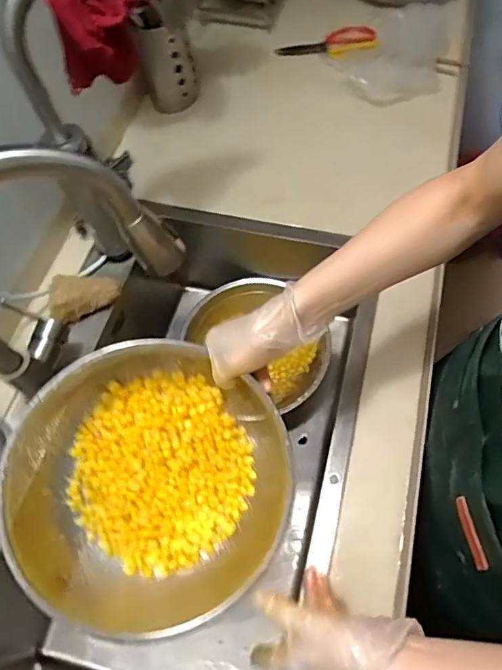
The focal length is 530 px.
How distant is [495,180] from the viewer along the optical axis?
44.5cm

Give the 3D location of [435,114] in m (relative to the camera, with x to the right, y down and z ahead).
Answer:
(0.332, -0.395, 0.888)

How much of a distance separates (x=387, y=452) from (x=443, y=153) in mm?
534

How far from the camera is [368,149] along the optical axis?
0.883 m

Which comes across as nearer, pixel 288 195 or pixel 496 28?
pixel 288 195

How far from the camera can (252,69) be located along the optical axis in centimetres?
95.5

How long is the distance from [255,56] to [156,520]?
32.37 inches

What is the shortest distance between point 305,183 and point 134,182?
0.925 feet

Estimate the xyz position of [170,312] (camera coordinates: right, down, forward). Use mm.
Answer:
(-151, -46, 1016)

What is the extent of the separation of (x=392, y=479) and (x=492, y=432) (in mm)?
194

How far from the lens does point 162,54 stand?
0.866 meters

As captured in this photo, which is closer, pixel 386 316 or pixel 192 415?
pixel 192 415

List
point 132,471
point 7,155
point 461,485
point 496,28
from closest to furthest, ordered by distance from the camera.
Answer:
point 7,155 < point 461,485 < point 132,471 < point 496,28

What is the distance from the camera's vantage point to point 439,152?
34.33 inches

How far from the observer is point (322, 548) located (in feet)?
2.057

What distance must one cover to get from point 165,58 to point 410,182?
0.466m

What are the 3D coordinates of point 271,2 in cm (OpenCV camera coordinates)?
(4.1, -66.4, 99.2)

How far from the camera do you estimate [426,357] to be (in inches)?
27.14

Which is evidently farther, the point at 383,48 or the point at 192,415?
the point at 383,48

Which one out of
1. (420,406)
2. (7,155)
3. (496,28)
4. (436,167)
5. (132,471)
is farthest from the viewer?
(496,28)

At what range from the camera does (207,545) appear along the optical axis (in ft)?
2.017

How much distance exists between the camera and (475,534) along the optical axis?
1.670 ft

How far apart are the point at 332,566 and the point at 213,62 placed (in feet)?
2.744
